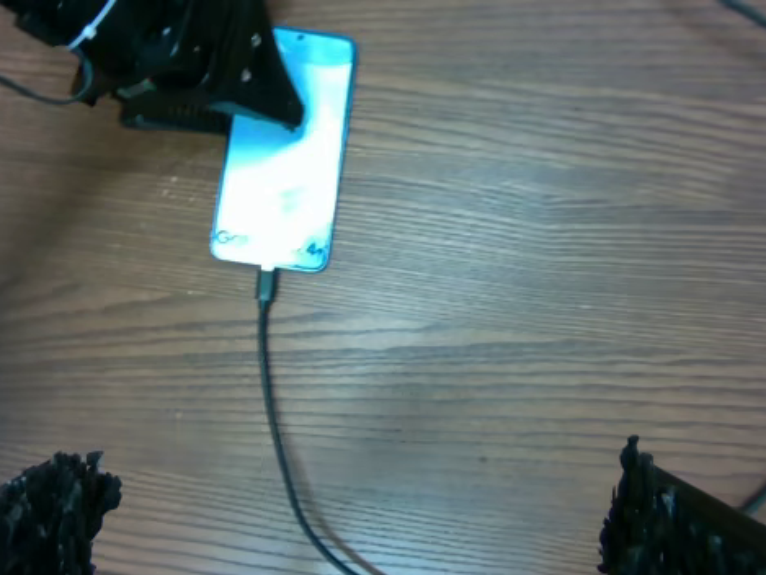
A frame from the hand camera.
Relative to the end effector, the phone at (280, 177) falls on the left.
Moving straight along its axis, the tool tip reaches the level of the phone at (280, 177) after 0.277 m.
